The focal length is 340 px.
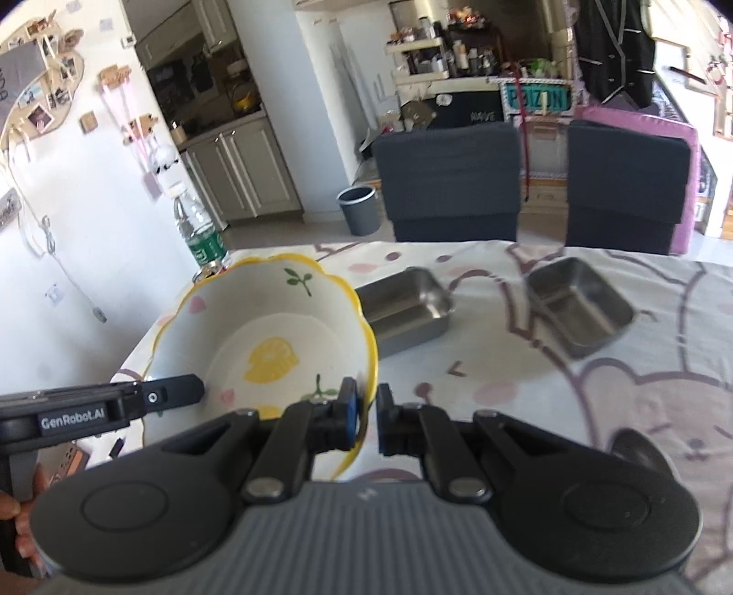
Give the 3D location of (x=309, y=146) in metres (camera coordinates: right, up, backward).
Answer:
(-0.368, 1.079, -2.028)

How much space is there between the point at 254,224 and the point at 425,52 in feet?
6.35

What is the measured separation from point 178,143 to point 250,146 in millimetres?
837

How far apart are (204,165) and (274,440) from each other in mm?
2938

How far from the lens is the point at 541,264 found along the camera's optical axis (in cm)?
45.6

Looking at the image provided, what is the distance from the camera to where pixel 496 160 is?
2.491 feet

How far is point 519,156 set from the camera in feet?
2.41

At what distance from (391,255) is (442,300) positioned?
173 millimetres

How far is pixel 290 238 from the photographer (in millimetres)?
2382

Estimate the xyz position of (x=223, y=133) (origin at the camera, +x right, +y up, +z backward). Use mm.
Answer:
(-1070, 1327, -2144)

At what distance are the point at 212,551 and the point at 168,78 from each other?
3.41 m

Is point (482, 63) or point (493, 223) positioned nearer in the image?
point (493, 223)

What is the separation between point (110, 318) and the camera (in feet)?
2.81

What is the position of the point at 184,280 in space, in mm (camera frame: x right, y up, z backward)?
(-673, 114, -1137)

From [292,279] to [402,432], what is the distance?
10.9 centimetres

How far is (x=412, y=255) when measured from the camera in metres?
0.56

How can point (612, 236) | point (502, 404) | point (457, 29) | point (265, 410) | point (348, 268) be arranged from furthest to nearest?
point (457, 29), point (612, 236), point (348, 268), point (502, 404), point (265, 410)

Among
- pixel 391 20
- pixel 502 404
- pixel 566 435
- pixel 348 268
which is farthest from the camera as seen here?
pixel 391 20

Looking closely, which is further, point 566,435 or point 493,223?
point 493,223

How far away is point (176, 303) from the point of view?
64.4cm

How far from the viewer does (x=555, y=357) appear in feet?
1.15

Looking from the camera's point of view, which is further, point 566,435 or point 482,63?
point 482,63

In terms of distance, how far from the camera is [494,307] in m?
0.43
